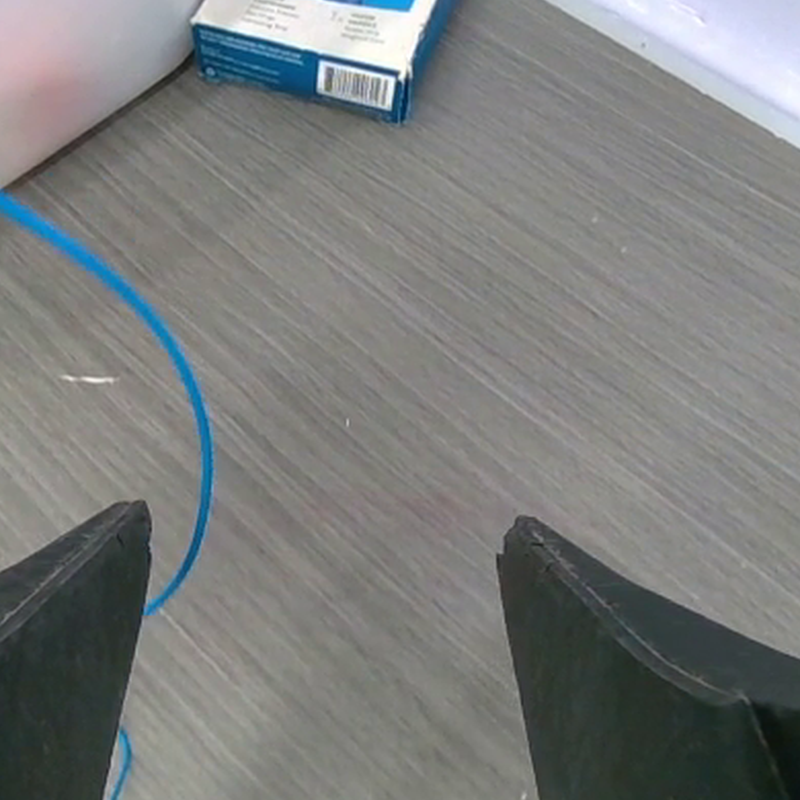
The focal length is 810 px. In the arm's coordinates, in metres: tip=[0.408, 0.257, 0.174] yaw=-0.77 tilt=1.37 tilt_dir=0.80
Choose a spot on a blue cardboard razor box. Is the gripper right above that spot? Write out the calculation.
Blue cardboard razor box: pixel (339, 23)
Going straight down, the gripper lands at: (332, 693)
Error right in the image ~ 0.003 m
Error up in the image ~ 0.309 m
Image right, in the arm's axes = (cos(yaw), sin(yaw)) = (cos(-0.77), sin(-0.77)) = (0.718, -0.696)
Image up, in the arm's axes = (-sin(yaw), cos(yaw)) = (0.696, 0.718)
Move = error right * image right + error up * image up = 0.003 * (0.718, -0.696) + 0.309 * (0.696, 0.718) = (0.217, 0.220) m
Goal = tip + move = (0.408, 0.257) + (0.217, 0.220) = (0.625, 0.477) m
Distance to move = sqrt(0.217**2 + 0.220**2) = 0.309 m
Lined up (within 0.02 m)? 0.309 >= 0.02, so no
